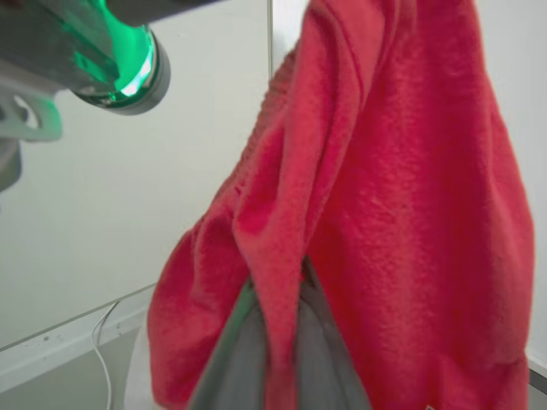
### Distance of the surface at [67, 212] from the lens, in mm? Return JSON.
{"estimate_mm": 529}

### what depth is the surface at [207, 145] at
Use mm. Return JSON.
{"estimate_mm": 684}

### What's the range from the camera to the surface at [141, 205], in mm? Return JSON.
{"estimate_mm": 626}

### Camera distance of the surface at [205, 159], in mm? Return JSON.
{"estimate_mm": 690}

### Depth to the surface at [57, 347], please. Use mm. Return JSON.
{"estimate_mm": 549}

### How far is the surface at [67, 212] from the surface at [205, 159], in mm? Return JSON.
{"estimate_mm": 302}

